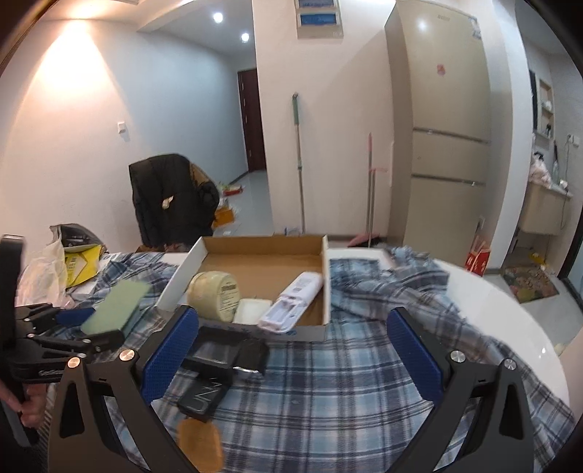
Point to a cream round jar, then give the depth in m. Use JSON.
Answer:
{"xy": [214, 295], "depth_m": 0.253}

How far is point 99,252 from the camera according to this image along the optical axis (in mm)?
439

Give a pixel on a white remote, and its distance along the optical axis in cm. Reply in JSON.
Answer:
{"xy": [295, 302], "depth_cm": 26.9}

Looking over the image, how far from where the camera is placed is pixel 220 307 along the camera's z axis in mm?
259

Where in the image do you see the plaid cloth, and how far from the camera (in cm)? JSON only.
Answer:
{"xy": [328, 392], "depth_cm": 19.9}

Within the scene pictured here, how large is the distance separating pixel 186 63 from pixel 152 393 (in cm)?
331.2

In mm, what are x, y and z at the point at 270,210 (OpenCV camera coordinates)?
(-228, -376, 2541)

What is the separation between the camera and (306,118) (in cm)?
138.8

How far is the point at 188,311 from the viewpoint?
3.75 inches

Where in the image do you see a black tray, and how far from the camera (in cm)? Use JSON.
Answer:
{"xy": [219, 352], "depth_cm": 25.2}

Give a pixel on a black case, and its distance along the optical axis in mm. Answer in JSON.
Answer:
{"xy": [202, 396], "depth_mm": 171}

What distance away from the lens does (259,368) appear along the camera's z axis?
0.207 meters

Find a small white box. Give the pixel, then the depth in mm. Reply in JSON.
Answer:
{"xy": [251, 310], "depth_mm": 284}

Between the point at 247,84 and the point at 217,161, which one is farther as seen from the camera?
the point at 247,84

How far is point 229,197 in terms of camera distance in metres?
3.116

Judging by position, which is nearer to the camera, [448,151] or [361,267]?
[361,267]

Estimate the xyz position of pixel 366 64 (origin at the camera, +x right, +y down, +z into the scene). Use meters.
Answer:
(0.514, -1.211, 1.094)

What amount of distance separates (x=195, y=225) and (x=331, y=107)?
1243mm

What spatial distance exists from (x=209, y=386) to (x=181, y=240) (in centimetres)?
144.8

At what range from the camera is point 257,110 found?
11.907ft

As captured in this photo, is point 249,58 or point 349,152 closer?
point 349,152

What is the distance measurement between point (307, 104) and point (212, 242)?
53.42 inches

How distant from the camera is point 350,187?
156.9cm
